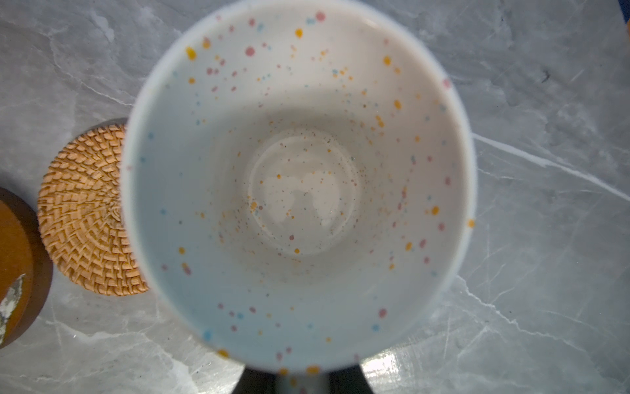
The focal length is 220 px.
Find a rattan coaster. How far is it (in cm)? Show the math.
Position in the image: (84, 235)
Edges: (76, 138), (98, 292)
Apparent size = √((98 − 76)² + (292 − 138)²) = 156 px
Actual size ≈ 9.8 cm
Depth = focal length × actual size ÷ apparent size = 220 × 9.8 ÷ 156 = 13.8 cm
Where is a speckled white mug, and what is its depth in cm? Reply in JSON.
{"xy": [298, 178], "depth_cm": 14.0}
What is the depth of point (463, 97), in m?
0.16
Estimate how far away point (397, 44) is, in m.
0.06
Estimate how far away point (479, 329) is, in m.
0.16
